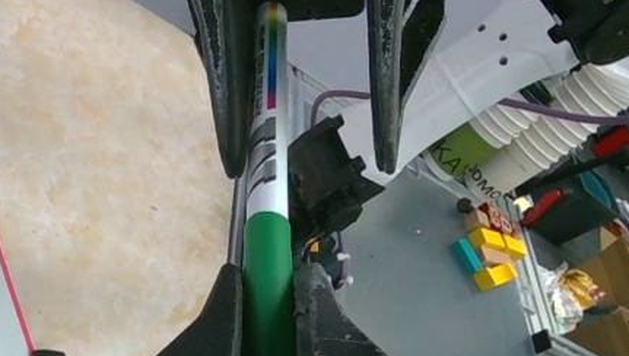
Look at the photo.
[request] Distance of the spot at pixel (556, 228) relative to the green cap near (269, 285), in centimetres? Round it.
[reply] 341 centimetres
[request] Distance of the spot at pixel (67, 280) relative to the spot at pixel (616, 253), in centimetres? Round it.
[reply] 314 centimetres
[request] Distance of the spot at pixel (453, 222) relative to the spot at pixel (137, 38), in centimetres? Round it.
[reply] 53 centimetres
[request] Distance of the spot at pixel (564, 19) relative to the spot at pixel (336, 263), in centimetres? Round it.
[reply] 35 centimetres
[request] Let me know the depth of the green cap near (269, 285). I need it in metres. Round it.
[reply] 0.13 metres
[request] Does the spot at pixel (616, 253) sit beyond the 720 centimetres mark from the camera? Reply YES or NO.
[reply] NO
